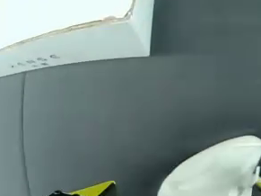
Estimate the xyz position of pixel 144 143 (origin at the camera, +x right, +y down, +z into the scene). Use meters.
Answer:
(0.018, 0.060, 0.248)

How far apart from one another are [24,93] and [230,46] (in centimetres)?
35.9

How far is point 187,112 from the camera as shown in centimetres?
23.6

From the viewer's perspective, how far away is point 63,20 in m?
0.186

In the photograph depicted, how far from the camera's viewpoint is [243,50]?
0.223 meters

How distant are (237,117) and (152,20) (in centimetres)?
18.2

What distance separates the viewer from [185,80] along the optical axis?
242 mm

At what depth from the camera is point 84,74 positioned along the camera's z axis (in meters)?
0.286

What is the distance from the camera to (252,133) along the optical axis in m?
0.207

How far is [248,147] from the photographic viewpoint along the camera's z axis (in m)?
0.178

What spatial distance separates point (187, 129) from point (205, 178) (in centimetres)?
7.4

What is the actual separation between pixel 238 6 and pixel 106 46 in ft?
0.668

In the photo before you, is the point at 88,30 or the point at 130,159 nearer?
the point at 88,30

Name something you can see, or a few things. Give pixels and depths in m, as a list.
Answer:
- shoe (248, 181): 0.151 m

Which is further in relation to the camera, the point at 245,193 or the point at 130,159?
the point at 130,159

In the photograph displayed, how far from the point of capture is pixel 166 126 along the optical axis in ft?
0.794

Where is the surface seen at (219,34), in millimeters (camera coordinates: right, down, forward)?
(119, -92, 235)

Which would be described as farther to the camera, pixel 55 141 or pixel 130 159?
pixel 55 141
